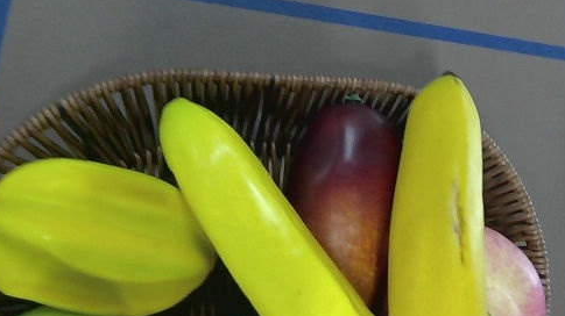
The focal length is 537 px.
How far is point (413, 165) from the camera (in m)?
0.21
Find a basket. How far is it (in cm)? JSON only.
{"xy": [100, 113], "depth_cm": 24.9}
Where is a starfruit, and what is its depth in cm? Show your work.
Position in the image: (89, 233)
Endpoints: (81, 311), (112, 166)
Span in pixels = sqrt((112 - 81)^2 + (311 - 166)^2) = 148 px
Actual span ≈ 5.7 cm
Distance from the camera = focal length * actual span / span in pixels = 537 * 5.7 / 148 = 20.7 cm
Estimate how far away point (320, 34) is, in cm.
31.9
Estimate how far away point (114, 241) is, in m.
0.21
